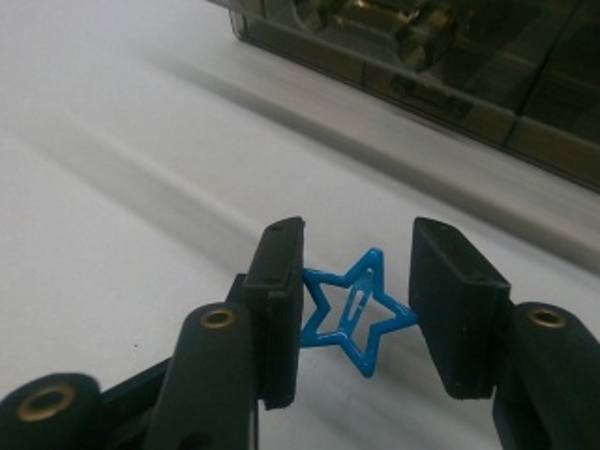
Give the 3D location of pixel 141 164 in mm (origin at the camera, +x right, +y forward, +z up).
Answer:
(-68, 178, 26)

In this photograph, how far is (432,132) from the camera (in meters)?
0.183

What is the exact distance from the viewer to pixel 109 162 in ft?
0.586

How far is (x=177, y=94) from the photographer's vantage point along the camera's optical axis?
0.203 m

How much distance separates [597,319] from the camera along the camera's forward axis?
134 mm

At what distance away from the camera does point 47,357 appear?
0.133 metres

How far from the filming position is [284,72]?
210 mm

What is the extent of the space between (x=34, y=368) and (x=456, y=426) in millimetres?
131

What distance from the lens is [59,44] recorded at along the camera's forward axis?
0.229 m

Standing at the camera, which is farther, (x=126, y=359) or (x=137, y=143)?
(x=137, y=143)

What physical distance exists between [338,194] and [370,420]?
85 mm

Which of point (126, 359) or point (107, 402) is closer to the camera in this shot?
point (107, 402)

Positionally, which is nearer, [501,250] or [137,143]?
[501,250]

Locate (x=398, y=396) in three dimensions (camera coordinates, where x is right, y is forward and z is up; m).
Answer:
(0.030, 0.123, -0.052)

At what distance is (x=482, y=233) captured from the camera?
0.504 ft

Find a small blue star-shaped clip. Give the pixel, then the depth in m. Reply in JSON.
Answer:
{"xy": [353, 310], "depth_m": 0.114}

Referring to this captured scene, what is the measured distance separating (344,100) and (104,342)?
5.70 inches

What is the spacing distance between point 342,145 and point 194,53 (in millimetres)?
103
